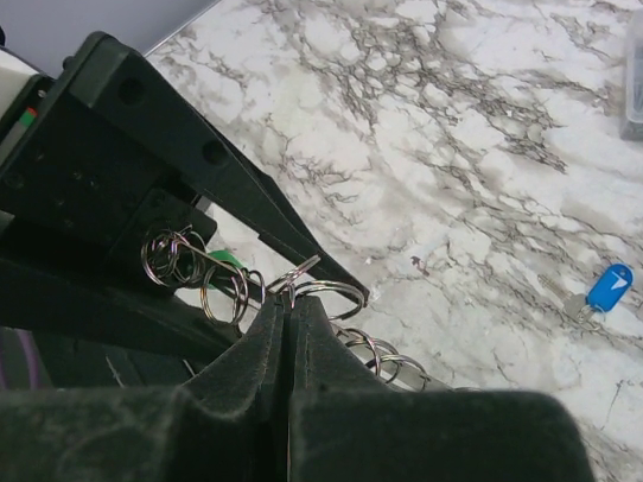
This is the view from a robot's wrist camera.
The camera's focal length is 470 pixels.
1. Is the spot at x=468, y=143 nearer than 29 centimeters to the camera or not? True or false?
false
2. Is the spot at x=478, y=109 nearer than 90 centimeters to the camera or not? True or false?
true
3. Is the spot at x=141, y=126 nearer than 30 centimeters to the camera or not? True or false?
true
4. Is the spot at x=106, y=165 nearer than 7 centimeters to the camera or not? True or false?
false
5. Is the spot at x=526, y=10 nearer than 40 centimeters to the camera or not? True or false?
false
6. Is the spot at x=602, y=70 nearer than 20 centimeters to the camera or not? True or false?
false
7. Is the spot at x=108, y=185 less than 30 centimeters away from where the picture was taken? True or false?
true
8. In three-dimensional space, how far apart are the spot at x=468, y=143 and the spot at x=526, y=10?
20.4 centimeters
